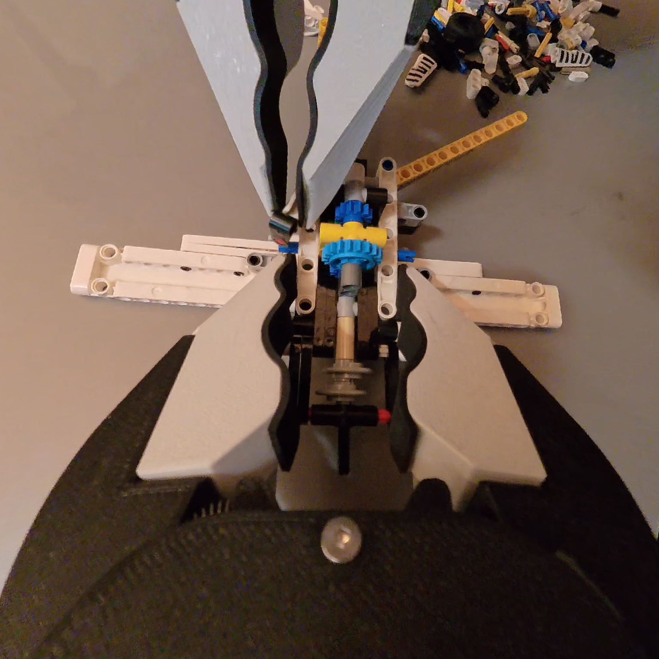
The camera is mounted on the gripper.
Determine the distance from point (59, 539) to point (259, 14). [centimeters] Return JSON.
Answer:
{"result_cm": 12.1}
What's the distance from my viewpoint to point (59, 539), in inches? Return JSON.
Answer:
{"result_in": 2.3}
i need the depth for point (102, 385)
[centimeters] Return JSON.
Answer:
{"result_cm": 15.2}
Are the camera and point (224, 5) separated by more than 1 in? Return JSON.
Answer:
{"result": true}
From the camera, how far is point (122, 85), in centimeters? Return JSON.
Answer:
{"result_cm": 20.2}
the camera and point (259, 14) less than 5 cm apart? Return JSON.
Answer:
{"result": false}
